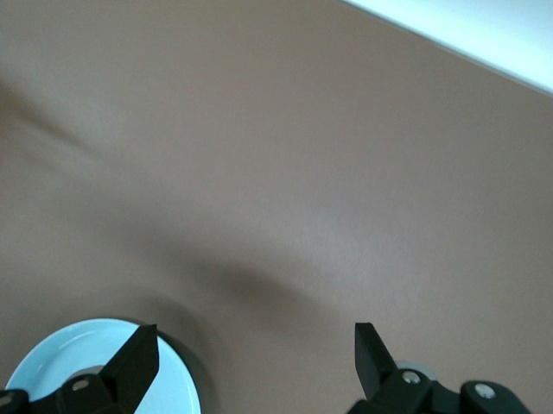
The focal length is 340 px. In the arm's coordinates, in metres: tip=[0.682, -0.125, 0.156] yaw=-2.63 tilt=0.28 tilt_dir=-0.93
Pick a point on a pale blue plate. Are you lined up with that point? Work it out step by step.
Pale blue plate: at (85, 344)
Where the gripper would land: (272, 296)
Offset right in the picture ≈ -0.182 m
Offset up in the picture ≈ -0.044 m
Picture right, in the arm's axes = (cos(yaw), sin(yaw)) = (cos(-2.63), sin(-2.63)) = (-0.872, -0.490)
Picture up, in the arm's axes = (-sin(yaw), cos(yaw)) = (0.490, -0.872)
Move = offset right × picture right + offset up × picture up = -0.182 × (-0.872, -0.490) + (-0.044) × (0.490, -0.872) = (0.137, 0.128) m
Goal = tip + move = (0.682, -0.125) + (0.137, 0.128) = (0.819, 0.003) m
Length of the move = √(0.137² + 0.128²) = 0.187 m
Lined up (within 0.02 m)? 0.187 ≥ 0.02, so no
